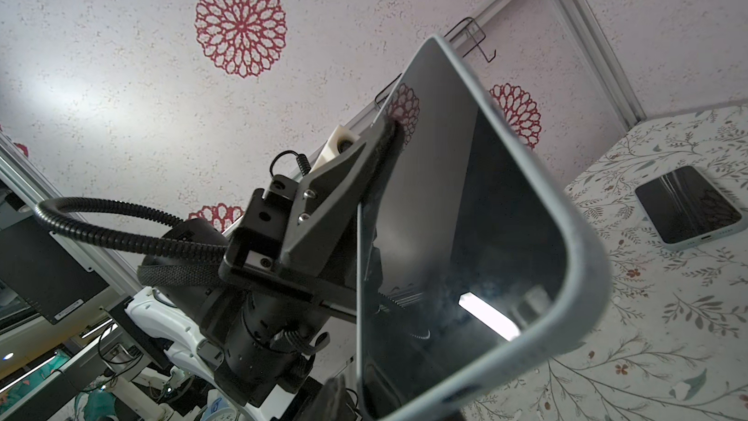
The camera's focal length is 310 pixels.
gripper translation to the case at column 587, row 276	0.031 meters right, 0.059 meters up and 0.024 meters back
